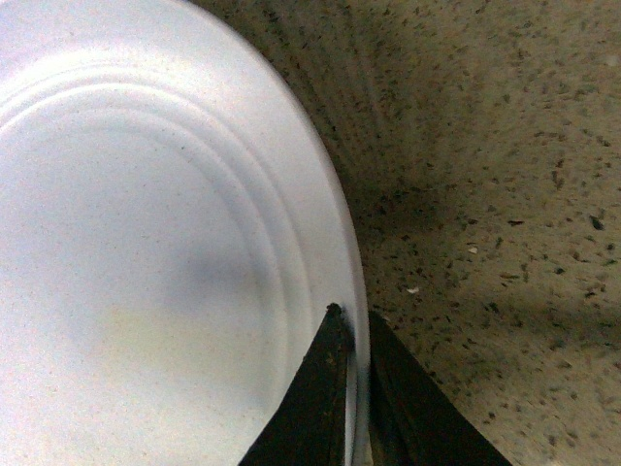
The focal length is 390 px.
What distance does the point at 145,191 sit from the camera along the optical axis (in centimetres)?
12.7

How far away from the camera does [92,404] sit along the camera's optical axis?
12.8 cm

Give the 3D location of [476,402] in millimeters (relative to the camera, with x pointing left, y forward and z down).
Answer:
(-47, 109, 47)

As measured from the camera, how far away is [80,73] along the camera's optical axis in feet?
0.441

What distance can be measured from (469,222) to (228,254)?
0.072m

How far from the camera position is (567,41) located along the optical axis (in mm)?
110

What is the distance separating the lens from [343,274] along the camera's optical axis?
9.1 cm

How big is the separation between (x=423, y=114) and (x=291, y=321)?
0.073 meters

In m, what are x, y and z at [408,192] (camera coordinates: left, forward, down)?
(-0.029, 0.115, -0.013)

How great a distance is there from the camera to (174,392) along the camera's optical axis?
0.120m

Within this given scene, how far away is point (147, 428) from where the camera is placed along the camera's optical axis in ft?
0.397

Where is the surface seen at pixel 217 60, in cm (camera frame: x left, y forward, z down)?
(2.6, 10.8, -5.0)

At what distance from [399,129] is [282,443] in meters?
0.092

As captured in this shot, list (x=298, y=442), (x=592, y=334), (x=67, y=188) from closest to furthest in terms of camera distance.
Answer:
(x=298, y=442)
(x=592, y=334)
(x=67, y=188)

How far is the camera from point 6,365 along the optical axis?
0.453ft

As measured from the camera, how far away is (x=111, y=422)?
0.411 feet

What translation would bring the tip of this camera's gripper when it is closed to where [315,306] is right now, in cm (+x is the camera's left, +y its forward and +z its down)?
(0.6, 0.8, -0.3)

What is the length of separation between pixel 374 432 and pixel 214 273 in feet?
0.216

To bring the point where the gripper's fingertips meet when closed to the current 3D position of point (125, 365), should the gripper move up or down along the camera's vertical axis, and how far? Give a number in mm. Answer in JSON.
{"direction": "down", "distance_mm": 19}

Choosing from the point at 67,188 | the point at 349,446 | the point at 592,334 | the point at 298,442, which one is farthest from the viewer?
the point at 67,188

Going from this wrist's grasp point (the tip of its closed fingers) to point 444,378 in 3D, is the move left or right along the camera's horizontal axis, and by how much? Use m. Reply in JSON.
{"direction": "right", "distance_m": 0.031}

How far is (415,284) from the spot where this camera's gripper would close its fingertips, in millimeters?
27

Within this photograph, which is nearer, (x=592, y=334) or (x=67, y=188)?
(x=592, y=334)

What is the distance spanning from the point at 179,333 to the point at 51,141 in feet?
0.284

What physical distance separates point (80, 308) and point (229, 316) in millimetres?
56

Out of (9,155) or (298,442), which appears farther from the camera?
(9,155)

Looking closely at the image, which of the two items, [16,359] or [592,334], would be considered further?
[16,359]
